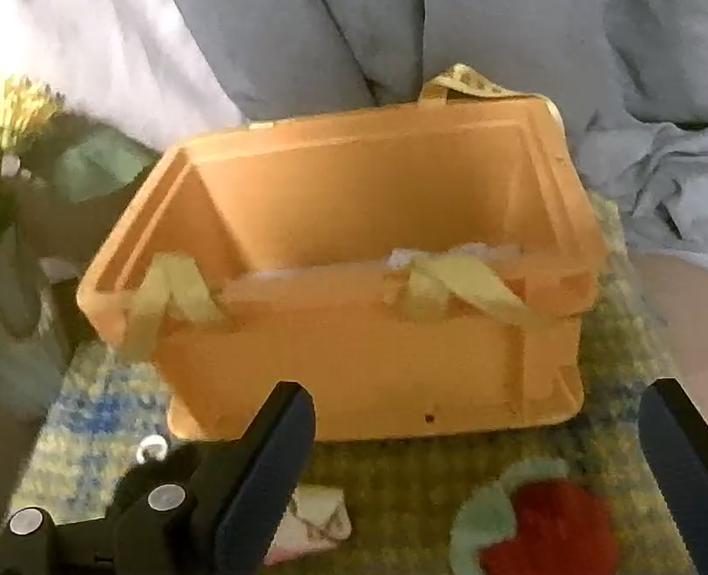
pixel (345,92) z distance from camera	38.0 centimetres
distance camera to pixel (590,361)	35.1 centimetres
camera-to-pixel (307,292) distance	25.8 centimetres
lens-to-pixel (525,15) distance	30.4 centimetres
